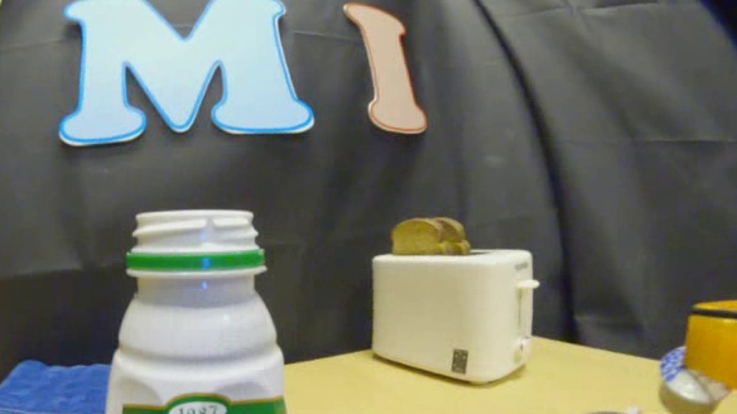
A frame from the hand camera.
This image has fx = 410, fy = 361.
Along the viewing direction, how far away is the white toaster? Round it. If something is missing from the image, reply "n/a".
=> Roughly 45 cm from the viewpoint.
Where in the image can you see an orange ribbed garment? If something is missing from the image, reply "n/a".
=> n/a
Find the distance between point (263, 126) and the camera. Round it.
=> 53 cm, roughly.
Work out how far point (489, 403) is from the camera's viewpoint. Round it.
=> Around 38 cm.
